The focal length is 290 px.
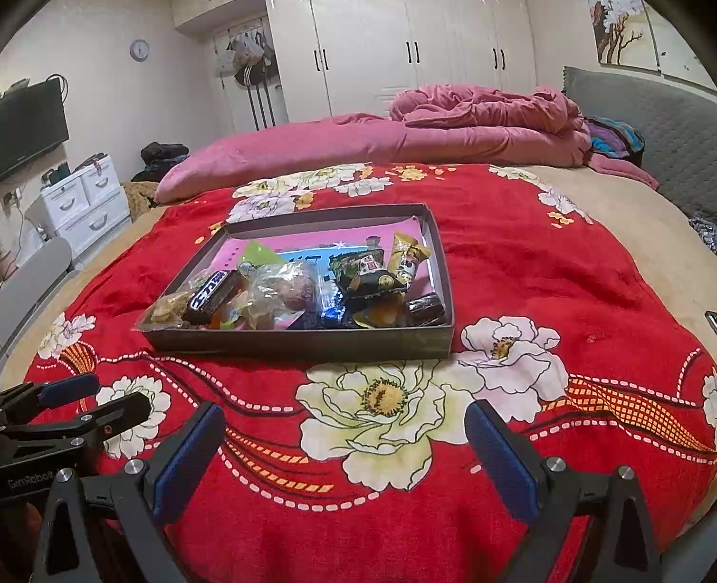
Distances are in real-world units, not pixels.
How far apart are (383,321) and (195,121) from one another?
3.242 m

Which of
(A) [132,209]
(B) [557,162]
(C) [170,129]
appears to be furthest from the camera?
(C) [170,129]

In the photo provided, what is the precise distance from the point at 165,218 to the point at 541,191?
2.537 feet

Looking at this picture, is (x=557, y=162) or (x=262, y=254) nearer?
(x=262, y=254)

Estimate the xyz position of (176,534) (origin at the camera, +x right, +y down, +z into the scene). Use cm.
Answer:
(-11.4, 15.0, 10.8)

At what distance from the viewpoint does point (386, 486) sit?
13.7cm

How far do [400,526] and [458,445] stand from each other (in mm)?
59

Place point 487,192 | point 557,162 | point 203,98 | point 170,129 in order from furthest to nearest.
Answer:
point 203,98 > point 170,129 > point 557,162 > point 487,192

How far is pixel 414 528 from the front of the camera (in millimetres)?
115

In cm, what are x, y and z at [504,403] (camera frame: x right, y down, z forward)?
(9.6, 7.1, 16.3)

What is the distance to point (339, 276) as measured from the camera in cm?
25.1

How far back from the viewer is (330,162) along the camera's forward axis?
677 millimetres

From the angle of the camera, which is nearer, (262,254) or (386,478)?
(386,478)

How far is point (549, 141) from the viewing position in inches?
28.01

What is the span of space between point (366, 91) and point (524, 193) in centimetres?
238.9

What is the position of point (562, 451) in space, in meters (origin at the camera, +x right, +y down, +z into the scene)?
(0.128, 0.094, 0.127)

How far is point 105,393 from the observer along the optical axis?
0.197 metres

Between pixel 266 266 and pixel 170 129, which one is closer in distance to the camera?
pixel 266 266

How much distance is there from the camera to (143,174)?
5.405ft

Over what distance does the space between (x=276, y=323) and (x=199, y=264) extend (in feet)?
0.656

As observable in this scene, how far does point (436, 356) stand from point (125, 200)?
1882 mm

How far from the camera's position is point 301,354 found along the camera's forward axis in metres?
0.226

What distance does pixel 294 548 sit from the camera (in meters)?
0.110
